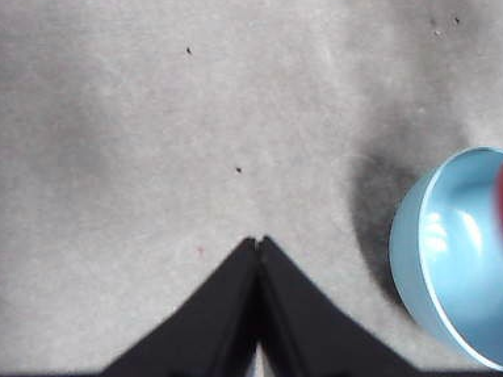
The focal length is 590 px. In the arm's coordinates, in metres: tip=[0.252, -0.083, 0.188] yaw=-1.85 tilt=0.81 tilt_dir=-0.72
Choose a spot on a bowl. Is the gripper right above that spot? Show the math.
Bowl: at (470, 292)
Spot straight below the gripper: (102, 323)
Offset right in the image ≈ 0.226 m
Offset up in the image ≈ 0.022 m
Image right, in the arm's axes = (cos(yaw), sin(yaw)) = (cos(-1.85), sin(-1.85)) = (-0.276, -0.961)
Image up, in the arm's axes = (-sin(yaw), cos(yaw)) = (0.961, -0.276)
Move = offset right * image right + offset up * image up = 0.226 * (-0.276, -0.961) + 0.022 * (0.961, -0.276) = (-0.041, -0.223) m
Target = tip + move = (0.252, -0.083) + (-0.041, -0.223) = (0.211, -0.306) m
Distance to move = sqrt((-0.041)^2 + (-0.223)^2) = 0.227 m
Lined up (within 0.02 m)? 0.227 >= 0.02, so no
